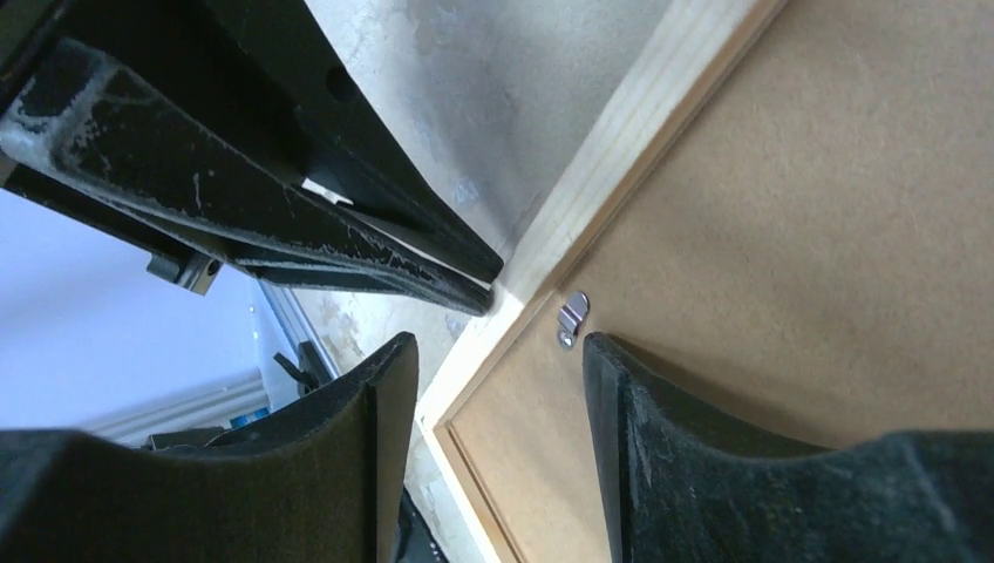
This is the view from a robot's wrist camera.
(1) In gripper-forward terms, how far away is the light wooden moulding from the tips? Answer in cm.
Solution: 1.6 centimeters
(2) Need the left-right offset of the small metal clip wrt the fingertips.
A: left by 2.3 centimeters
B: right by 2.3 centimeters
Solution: B: right by 2.3 centimeters
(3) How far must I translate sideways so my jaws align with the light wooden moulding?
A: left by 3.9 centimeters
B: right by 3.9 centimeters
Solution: B: right by 3.9 centimeters
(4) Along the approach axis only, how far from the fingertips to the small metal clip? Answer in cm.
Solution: 1.1 centimeters
